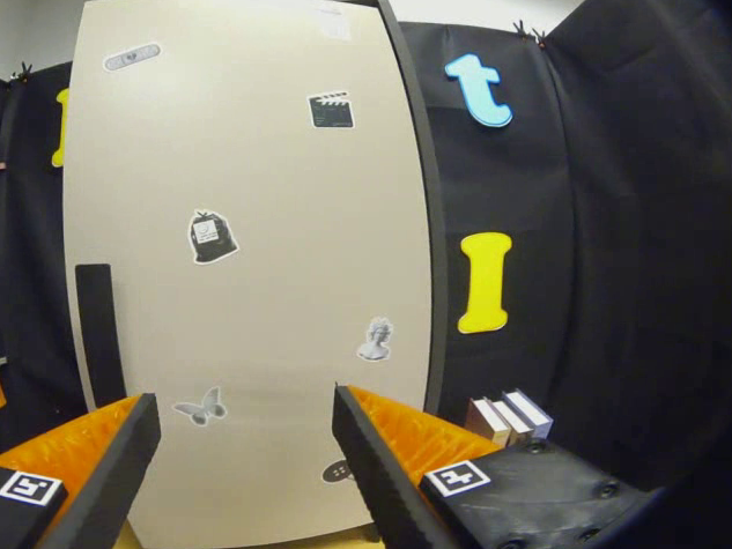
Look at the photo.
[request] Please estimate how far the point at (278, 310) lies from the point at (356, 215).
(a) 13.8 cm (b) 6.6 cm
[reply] (a) 13.8 cm
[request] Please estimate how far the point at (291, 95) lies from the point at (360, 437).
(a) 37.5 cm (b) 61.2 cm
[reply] (a) 37.5 cm
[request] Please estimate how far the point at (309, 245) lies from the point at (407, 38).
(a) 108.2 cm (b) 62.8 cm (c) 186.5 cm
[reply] (a) 108.2 cm
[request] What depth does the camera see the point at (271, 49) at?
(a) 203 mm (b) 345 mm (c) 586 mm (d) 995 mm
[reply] (b) 345 mm
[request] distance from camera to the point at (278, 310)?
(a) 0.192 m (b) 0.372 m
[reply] (b) 0.372 m
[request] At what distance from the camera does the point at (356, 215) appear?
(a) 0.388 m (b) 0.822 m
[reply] (a) 0.388 m
